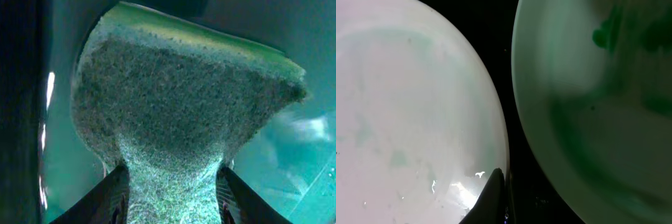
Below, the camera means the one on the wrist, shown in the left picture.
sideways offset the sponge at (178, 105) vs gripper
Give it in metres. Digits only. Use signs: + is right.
0.003

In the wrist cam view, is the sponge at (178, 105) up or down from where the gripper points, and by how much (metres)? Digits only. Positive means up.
0.040

